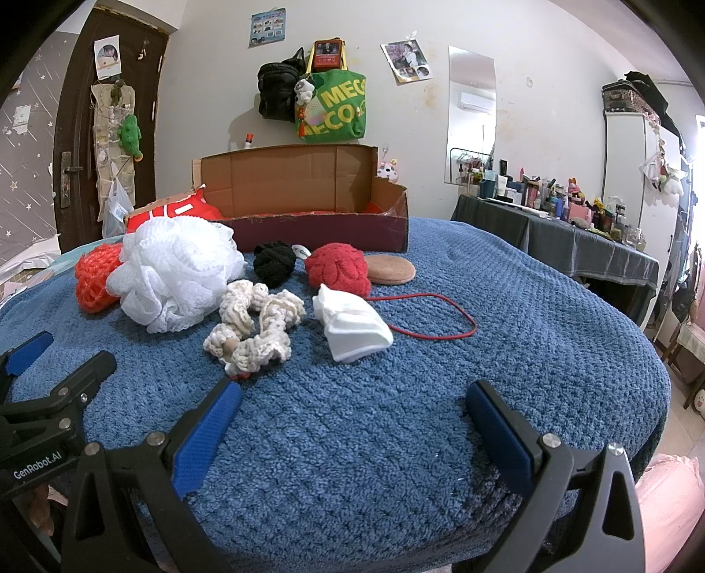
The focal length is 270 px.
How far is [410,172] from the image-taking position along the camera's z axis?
1276mm

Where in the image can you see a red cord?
(434, 320)

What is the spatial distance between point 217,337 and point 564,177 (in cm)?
199.6

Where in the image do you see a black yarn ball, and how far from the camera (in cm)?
[274, 262], 20.0 cm

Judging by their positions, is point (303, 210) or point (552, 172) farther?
point (552, 172)

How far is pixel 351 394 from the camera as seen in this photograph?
107mm

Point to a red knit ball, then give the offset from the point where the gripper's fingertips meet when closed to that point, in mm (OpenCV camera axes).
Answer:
(339, 267), offset (-10, -62, 50)

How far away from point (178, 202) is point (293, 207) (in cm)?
22.5

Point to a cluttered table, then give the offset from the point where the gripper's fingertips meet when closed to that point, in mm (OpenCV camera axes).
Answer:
(573, 212), offset (1201, -548, 913)

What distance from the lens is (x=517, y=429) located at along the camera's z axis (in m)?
0.067

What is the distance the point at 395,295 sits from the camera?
195mm

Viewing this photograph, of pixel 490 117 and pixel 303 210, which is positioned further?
pixel 490 117

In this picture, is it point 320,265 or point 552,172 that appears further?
point 552,172

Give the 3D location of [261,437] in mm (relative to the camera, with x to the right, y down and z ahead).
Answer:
(-33, 48, 85)

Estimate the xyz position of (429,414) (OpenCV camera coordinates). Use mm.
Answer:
(30, 43, 98)

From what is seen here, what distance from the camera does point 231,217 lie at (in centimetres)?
48.9

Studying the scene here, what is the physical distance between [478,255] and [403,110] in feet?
4.088

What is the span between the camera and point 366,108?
1.112 m

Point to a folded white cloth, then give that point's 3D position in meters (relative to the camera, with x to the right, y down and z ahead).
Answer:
[353, 329], at (0.000, 0.010, 0.121)

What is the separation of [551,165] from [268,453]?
75.80 inches

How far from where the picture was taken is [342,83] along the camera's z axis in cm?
92.7

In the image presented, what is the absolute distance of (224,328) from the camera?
0.416 ft
